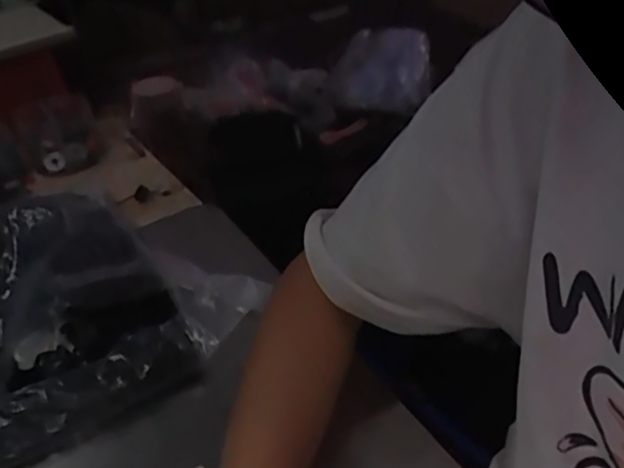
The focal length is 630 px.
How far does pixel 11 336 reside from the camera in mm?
455

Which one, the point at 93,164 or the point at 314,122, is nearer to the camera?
the point at 93,164

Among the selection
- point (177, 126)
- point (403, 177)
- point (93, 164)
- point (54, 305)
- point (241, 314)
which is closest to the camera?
point (403, 177)

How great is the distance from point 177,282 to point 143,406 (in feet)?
0.30

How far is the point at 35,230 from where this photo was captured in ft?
1.71

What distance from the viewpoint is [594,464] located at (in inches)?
12.00

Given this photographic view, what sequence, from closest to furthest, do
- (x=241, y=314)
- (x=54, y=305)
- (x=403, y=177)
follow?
(x=403, y=177)
(x=54, y=305)
(x=241, y=314)

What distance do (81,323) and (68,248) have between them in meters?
0.06

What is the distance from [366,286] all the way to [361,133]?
2.605ft

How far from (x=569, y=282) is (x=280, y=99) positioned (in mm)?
940

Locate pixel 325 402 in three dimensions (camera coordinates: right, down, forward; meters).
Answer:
(0.008, 0.103, 0.387)

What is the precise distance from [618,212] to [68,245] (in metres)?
0.40

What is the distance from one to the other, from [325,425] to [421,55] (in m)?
0.95

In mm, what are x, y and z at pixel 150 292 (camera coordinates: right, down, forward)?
(-118, 43, 461)

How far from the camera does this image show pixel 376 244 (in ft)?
1.20

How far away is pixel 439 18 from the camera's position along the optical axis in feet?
5.43

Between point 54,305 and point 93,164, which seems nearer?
point 54,305

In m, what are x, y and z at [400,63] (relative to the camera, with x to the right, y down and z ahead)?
(0.165, -0.318, 1.175)

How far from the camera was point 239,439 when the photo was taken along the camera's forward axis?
354 mm

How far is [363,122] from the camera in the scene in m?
1.15

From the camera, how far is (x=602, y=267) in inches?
11.00

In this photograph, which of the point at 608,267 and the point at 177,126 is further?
the point at 177,126

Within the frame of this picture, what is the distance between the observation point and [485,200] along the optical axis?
319 mm
